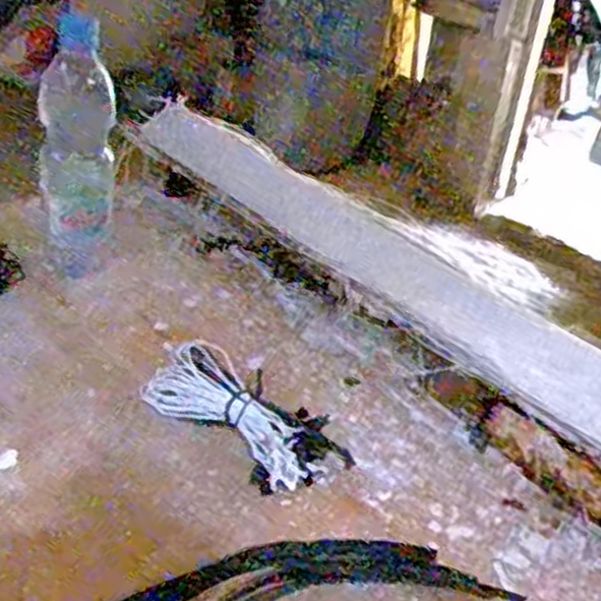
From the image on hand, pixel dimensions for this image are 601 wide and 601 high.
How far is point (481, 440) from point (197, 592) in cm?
26.9

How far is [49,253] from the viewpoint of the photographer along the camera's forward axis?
0.747m

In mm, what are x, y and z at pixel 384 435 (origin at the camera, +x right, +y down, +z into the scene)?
(66, 105, 630)

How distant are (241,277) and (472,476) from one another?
31.9 cm

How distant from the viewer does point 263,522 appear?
0.541 meters

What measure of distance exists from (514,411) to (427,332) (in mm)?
95

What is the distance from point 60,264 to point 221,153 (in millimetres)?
343

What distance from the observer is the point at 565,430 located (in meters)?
0.576

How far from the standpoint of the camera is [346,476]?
1.918 feet

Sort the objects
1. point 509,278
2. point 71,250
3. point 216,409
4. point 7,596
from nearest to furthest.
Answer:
point 7,596 → point 216,409 → point 71,250 → point 509,278

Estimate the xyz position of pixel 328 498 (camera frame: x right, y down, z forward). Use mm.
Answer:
(20, 138, 562)

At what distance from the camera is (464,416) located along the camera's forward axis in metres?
0.656

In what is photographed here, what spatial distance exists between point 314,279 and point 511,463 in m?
0.277

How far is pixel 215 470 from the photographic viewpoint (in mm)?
569

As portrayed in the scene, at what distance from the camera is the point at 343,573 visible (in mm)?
503

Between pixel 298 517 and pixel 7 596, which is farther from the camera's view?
pixel 298 517

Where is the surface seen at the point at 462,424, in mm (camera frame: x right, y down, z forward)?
(130, 100, 650)

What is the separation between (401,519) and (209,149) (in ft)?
2.026

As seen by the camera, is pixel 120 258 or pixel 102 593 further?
pixel 120 258

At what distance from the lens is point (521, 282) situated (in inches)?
113.85

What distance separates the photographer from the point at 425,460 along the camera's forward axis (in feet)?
2.011

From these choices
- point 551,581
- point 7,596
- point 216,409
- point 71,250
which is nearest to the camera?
point 7,596

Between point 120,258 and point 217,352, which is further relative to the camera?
point 120,258
